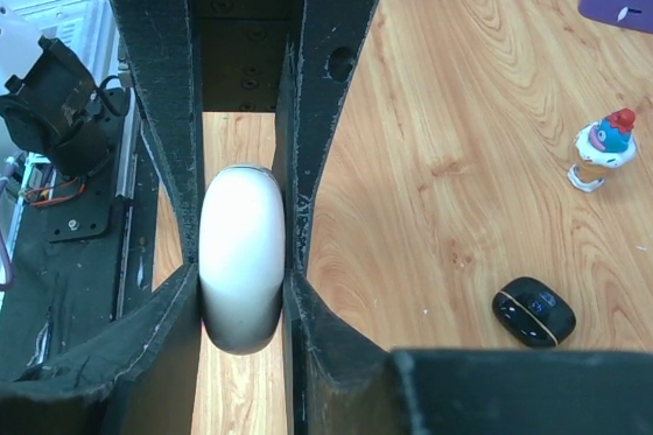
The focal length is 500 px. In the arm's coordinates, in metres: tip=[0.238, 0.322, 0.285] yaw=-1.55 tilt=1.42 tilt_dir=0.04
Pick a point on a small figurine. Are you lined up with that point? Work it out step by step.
Small figurine: at (605, 148)
Where the gripper would land if lowered straight down: (242, 279)
Error right in the image ~ 0.234 m
Error up in the image ~ 0.179 m
Image right, in the arm's axes = (cos(yaw), sin(yaw)) = (cos(-1.55), sin(-1.55)) = (0.021, -1.000)
Image up, in the arm's axes = (-sin(yaw), cos(yaw)) = (1.000, 0.021)
Move = error right * image right + error up * image up = 0.234 * (0.021, -1.000) + 0.179 * (1.000, 0.021) = (0.184, -0.230) m
New position = tip + move = (0.238, 0.322) + (0.184, -0.230) = (0.422, 0.092) m
Distance to move = sqrt(0.184**2 + (-0.230)**2) = 0.295 m
Lined up (within 0.02 m)? 0.295 >= 0.02, so no
